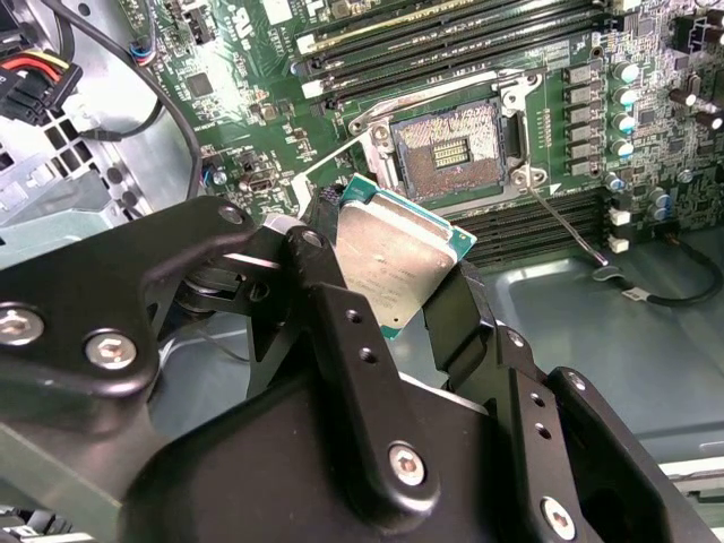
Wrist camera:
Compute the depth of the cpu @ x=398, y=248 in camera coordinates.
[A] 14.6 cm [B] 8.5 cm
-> [A] 14.6 cm
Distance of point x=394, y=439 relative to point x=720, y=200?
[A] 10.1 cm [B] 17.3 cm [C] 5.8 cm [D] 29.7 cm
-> [D] 29.7 cm
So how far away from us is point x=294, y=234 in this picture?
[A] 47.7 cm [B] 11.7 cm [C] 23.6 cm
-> [B] 11.7 cm
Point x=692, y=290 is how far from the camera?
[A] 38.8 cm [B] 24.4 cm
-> [B] 24.4 cm
